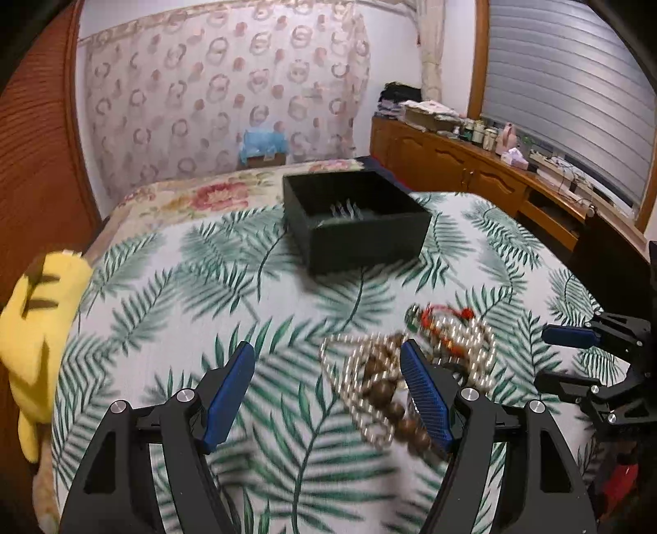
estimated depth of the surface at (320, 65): 146.2 cm
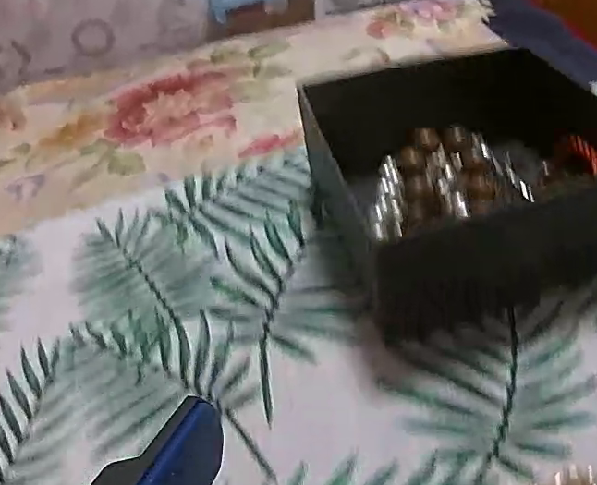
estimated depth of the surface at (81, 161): 98.9 cm
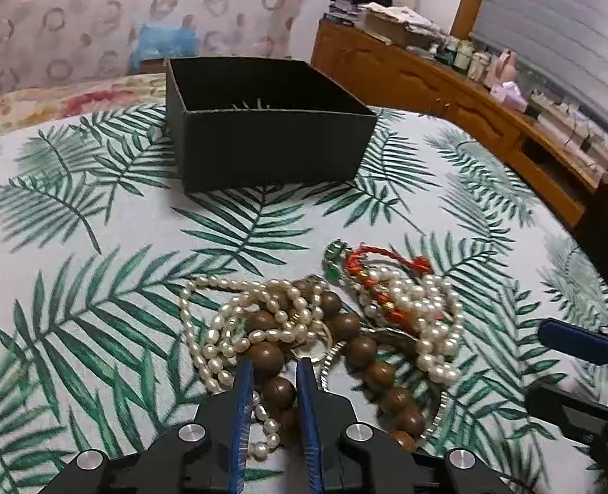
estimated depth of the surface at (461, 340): 17.1 cm
